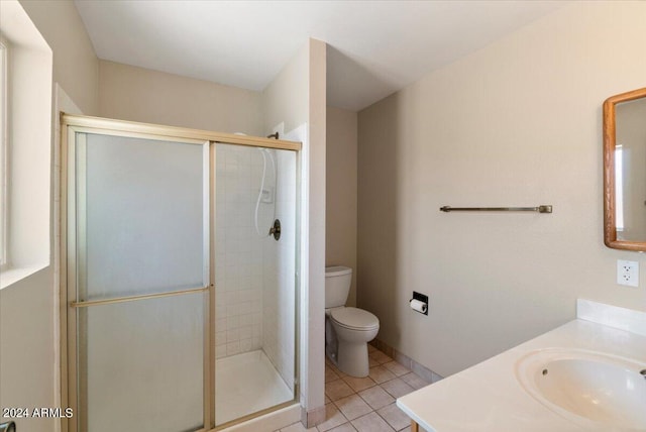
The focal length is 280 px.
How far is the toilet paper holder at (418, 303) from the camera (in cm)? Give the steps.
Edge pixels: (419, 292), (419, 313)
Actual size: about 16.3 cm
Apparent size = 313 - 292 = 21 px
Depth = focal length * actual size / apparent size = 280 * 16.3 / 21 = 217.3 cm
